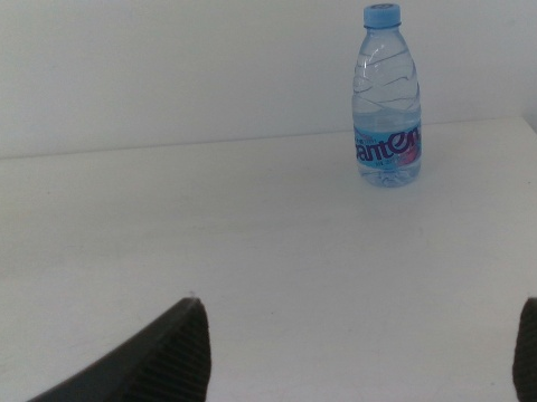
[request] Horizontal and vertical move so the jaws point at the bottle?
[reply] right: 1.4 inches, then up: 0.3 inches
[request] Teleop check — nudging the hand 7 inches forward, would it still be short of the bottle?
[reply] yes
